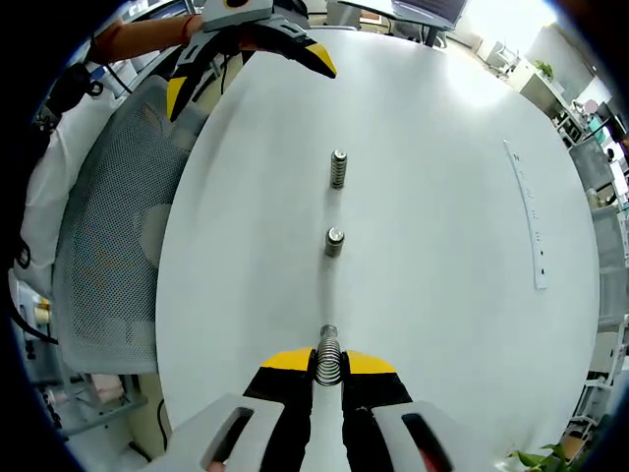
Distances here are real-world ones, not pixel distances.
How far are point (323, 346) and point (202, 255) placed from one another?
7.34 inches

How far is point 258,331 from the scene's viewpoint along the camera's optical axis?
20.2cm

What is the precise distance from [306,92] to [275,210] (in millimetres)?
224

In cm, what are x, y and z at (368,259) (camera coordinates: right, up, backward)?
(4.7, -0.8, -21.7)

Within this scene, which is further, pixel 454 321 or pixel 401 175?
pixel 401 175

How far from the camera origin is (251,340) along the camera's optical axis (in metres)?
0.20

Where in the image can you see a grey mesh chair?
[108,246]

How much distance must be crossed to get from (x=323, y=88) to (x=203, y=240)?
0.999 feet

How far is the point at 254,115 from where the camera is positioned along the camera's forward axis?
26.4 cm

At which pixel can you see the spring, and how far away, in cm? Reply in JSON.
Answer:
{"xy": [328, 361], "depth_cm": 10.0}

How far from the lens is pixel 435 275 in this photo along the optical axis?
0.21 metres

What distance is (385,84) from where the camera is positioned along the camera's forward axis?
28.3 cm

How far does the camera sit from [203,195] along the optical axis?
9.27 inches

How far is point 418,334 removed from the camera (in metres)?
0.20

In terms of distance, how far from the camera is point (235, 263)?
21.7cm

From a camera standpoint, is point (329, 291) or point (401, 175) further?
point (401, 175)

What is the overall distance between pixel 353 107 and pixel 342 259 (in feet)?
0.77

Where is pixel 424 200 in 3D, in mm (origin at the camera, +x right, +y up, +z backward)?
(124, 63, -232)
